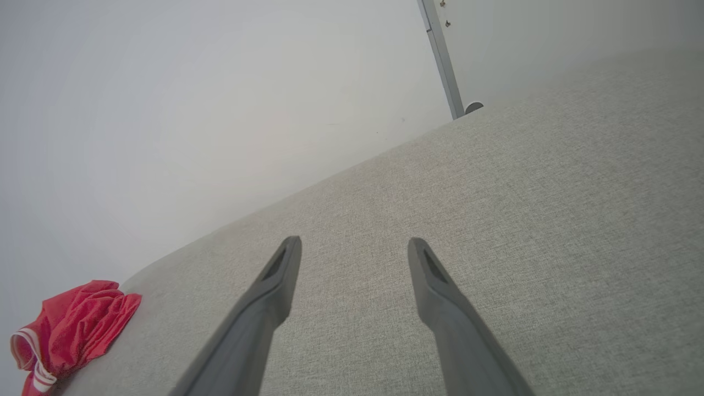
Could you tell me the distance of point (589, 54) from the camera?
55.5cm

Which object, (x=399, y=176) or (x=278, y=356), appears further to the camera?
(x=399, y=176)

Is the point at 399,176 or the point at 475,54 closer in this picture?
the point at 399,176

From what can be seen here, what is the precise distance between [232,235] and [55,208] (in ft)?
2.585

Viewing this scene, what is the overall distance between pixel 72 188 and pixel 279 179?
0.607 metres

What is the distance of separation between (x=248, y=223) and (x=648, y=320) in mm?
454

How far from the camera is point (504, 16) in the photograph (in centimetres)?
52.7

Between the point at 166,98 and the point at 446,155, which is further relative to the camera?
the point at 166,98

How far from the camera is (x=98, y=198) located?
76.7 cm

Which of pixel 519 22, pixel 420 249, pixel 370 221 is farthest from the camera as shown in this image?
pixel 519 22

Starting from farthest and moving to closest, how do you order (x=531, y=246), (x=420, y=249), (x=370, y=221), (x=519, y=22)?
(x=519, y=22) → (x=370, y=221) → (x=531, y=246) → (x=420, y=249)

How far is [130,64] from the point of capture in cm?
55.5

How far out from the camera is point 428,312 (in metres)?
0.084

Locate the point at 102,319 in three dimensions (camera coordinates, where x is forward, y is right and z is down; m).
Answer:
(0.373, -0.352, 0.176)

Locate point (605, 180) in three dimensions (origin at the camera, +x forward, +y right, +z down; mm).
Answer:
(194, 189, -12)

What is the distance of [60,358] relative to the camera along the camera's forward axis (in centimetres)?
34.0

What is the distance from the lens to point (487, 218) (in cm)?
21.7

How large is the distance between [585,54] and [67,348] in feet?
3.438

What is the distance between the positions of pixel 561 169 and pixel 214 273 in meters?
0.409

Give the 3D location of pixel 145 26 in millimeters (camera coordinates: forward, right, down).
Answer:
(514, -399, -332)

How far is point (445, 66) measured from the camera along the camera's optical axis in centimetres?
56.1

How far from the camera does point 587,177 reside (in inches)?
7.96

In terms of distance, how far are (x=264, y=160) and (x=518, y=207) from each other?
593 millimetres
